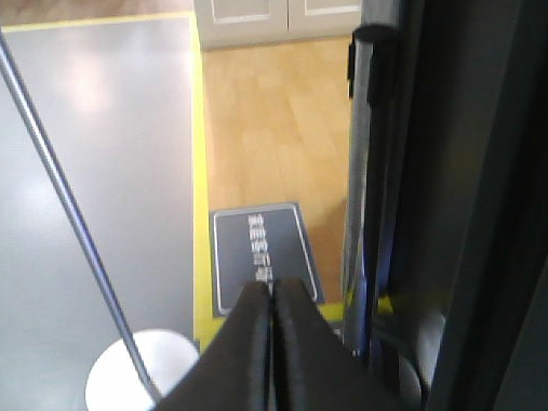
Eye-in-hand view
Find the distance between point (148, 220) and the camera. (in cm) Return JSON.
=> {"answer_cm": 179.9}
Tell me the distance from the viewpoint to the vertical bar at (361, 162). (in cm) Return JSON.
=> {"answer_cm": 88.1}
what is distance between the vertical bar at (361, 162) and point (13, 173)
(in cm) Return JSON.
=> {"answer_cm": 163.6}
Distance from camera to point (320, 353): does it exceed 20 centimetres? Return JSON.
=> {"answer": false}
Distance, point (410, 274) to point (445, 82) in cm? Return JSON.
=> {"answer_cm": 52.3}
